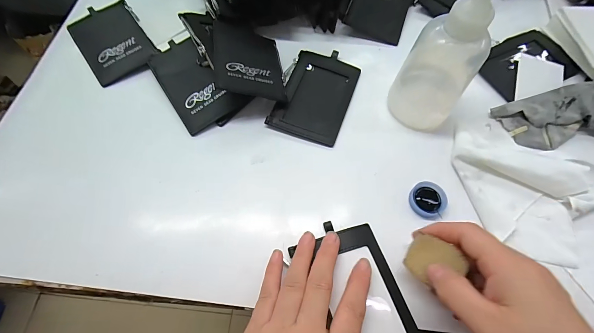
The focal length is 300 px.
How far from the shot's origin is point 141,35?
0.348 m

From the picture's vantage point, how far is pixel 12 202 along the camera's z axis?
310 millimetres

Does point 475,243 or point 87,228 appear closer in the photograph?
point 475,243

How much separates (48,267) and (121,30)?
304mm

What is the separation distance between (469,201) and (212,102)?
26.6cm

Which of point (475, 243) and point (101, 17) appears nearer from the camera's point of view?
point (475, 243)

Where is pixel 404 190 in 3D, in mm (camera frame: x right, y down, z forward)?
(101, 23, 279)

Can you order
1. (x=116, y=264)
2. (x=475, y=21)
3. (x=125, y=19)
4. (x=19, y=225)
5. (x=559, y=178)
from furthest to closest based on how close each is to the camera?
(x=116, y=264) → (x=125, y=19) → (x=19, y=225) → (x=559, y=178) → (x=475, y=21)

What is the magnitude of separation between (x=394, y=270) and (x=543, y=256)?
129 mm

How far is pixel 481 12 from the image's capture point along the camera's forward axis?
21.5cm

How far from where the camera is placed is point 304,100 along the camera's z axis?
1.047 feet

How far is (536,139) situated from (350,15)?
243mm

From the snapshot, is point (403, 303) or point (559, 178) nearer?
point (403, 303)

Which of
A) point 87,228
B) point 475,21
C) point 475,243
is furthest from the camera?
point 87,228

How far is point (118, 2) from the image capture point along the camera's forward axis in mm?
375

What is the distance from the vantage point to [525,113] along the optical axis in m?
0.308

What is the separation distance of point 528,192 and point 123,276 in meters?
0.552

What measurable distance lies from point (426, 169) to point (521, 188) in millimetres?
90

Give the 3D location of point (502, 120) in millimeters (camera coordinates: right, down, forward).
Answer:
(215, -48, 313)

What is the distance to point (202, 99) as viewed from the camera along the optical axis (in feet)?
1.019

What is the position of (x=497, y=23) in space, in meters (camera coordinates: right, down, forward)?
(0.258, -0.184, 0.384)

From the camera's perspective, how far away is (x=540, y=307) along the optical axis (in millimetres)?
158

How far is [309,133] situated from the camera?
0.995 ft
